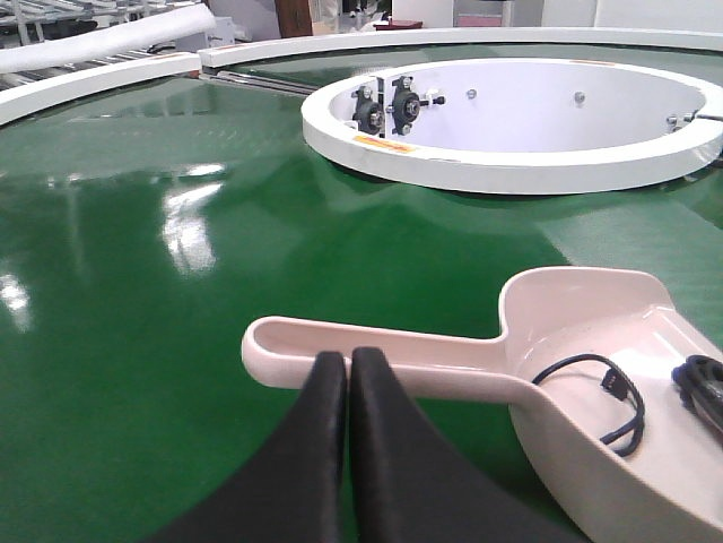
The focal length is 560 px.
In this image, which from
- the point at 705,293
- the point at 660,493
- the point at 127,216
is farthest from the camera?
the point at 127,216

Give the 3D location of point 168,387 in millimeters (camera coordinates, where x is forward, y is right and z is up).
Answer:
(343, -110, -87)

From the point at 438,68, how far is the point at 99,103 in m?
0.639

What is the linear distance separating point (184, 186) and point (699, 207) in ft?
1.767

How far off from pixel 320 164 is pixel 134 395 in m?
0.414

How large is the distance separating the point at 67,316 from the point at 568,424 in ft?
1.159

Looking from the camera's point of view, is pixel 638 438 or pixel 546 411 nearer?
pixel 546 411

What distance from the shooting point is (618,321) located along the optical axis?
378 mm

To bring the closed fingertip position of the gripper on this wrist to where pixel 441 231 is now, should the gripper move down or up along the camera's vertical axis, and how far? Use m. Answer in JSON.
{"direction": "up", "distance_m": 0.044}

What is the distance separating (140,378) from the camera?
35.1cm

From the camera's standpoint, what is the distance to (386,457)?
76 millimetres

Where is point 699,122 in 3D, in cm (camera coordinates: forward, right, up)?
(65.4, 41.0, 14.4)

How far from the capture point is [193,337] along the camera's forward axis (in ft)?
1.267

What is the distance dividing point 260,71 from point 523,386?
3.924 feet

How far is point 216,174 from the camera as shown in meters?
0.675

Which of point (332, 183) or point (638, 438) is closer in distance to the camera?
point (638, 438)

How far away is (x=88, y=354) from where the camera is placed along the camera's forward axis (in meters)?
0.374

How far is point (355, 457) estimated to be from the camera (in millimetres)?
103

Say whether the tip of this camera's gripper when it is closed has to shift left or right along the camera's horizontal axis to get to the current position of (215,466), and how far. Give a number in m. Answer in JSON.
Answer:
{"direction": "left", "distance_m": 0.069}

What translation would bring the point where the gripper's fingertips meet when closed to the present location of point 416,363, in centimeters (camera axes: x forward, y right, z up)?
(12.3, 3.0, -2.1)

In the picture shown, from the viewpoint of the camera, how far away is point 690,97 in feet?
2.680

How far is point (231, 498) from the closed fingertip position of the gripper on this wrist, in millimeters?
57

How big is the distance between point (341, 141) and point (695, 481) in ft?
1.591

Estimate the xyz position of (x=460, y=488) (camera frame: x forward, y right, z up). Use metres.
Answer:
(0.069, 0.014, -0.030)

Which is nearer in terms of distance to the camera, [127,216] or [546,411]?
[546,411]

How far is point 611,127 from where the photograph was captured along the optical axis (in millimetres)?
997

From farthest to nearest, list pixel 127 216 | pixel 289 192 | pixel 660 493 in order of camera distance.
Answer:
pixel 289 192 > pixel 127 216 > pixel 660 493
